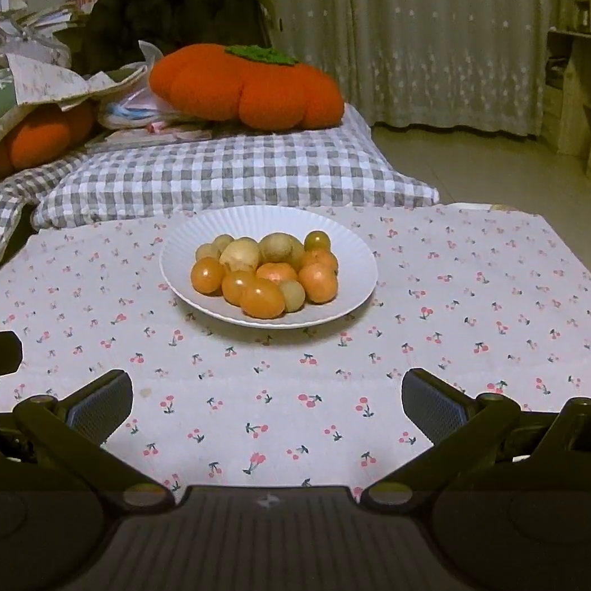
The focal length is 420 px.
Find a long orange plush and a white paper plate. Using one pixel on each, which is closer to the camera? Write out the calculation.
Long orange plush: pixel (256, 85), depth ~ 61.8 cm
White paper plate: pixel (358, 273), depth ~ 39.6 cm
Depths: 39.6 < 61.8
Answer: white paper plate
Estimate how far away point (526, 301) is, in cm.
36.2
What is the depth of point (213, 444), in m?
0.273
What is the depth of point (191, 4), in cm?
108.6
